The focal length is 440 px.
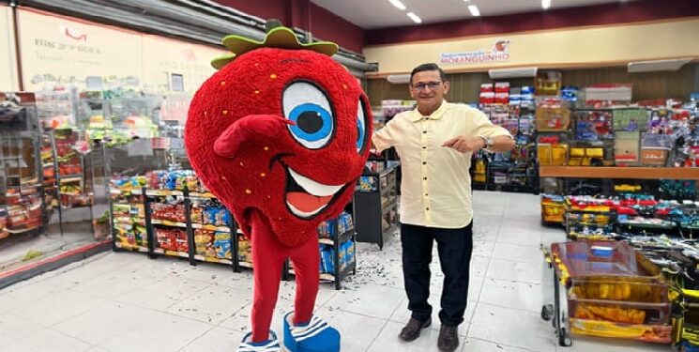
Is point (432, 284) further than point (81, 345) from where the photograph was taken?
Yes

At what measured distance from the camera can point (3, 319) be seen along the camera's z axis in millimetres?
3008

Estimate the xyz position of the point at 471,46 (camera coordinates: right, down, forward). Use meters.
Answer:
(2.38, -2.53, 8.52)

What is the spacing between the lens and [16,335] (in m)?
2.78

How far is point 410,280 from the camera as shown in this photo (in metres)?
2.59

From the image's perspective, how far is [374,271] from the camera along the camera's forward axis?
12.5 ft

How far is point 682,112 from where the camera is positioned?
5.06 m

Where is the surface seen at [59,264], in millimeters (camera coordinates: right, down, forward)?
(-2665, 811, 4004)

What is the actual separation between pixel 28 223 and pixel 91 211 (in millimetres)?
571

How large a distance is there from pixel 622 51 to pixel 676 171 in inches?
148

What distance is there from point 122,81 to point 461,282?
397 cm

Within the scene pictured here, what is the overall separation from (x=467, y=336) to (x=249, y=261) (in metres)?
1.98

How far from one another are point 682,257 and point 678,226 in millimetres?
1461

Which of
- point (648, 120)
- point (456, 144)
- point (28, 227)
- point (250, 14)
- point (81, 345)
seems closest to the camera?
point (456, 144)

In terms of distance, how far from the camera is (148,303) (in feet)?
10.5

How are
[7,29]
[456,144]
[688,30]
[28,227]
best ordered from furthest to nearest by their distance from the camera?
[688,30] → [28,227] → [7,29] → [456,144]

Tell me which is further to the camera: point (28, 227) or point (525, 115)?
point (525, 115)

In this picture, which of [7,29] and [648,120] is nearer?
[7,29]

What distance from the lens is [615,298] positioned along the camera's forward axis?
242cm

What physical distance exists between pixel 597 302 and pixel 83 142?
466cm

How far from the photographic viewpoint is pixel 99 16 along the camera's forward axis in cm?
383

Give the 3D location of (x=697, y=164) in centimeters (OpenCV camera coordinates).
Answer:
(370, -12, 463)

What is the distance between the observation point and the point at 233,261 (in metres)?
3.83
